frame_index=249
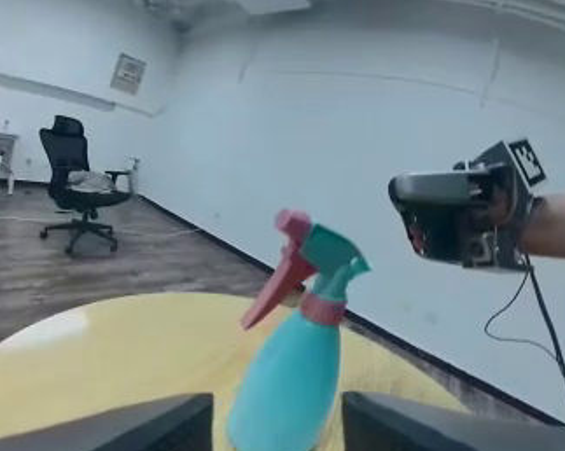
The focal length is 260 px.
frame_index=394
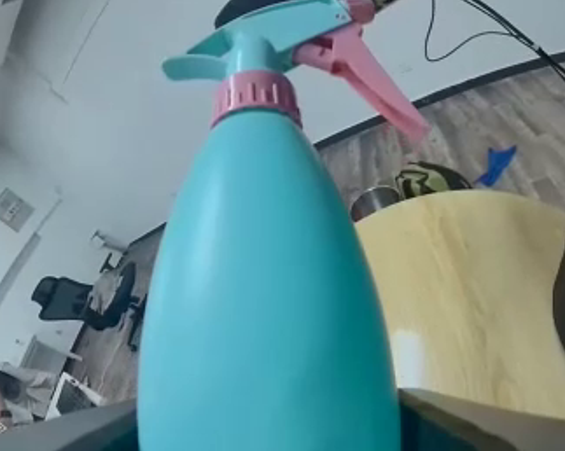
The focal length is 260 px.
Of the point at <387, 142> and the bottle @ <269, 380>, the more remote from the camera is the point at <387, 142>.
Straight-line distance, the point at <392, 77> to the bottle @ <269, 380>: 255 cm.
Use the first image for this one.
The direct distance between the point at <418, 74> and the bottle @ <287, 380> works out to 284 cm.
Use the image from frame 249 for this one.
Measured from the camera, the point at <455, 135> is 202 cm away.
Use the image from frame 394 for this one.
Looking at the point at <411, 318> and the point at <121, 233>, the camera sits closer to the point at <411, 318>.
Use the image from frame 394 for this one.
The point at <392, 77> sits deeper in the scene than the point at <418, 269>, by 163 cm.
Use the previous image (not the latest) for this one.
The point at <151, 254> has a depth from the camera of 241 cm.
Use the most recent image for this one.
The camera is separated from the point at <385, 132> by 220 cm.
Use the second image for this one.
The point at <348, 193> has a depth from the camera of 195 cm.
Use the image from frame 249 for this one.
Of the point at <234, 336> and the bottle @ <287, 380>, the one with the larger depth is the point at <234, 336>.
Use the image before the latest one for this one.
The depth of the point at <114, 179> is 236 cm.
